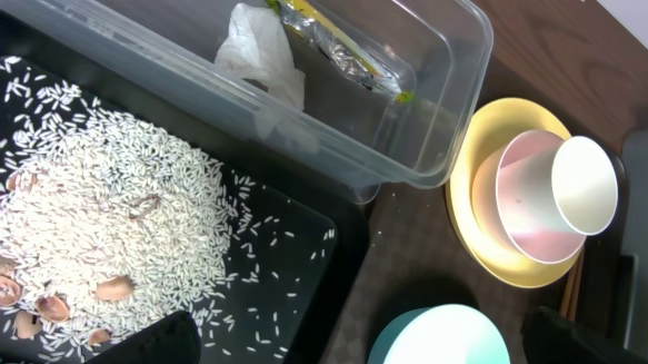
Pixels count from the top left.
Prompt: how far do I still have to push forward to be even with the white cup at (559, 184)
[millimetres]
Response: 199 millimeters

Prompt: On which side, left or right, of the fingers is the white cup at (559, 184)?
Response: Right

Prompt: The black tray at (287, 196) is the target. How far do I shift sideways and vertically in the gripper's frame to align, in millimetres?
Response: Left: 54 millimeters, down: 47 millimeters

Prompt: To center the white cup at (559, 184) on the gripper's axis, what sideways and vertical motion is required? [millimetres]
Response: Right: 164 millimeters, down: 44 millimeters

